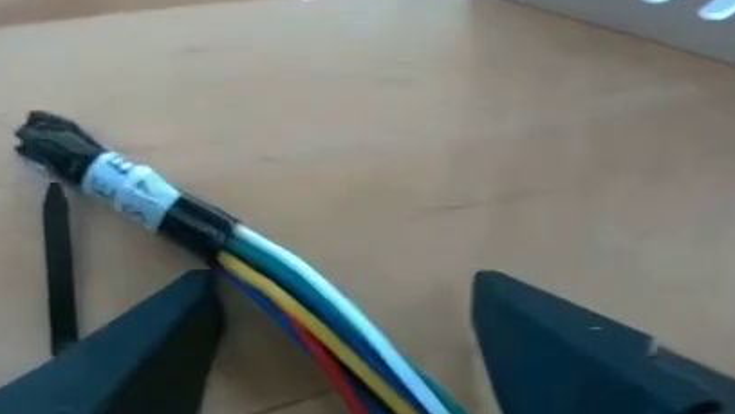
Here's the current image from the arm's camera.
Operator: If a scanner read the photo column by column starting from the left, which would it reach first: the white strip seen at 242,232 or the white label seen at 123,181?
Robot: The white label.
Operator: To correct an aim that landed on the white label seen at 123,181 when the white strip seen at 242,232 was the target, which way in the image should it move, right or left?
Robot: Right.
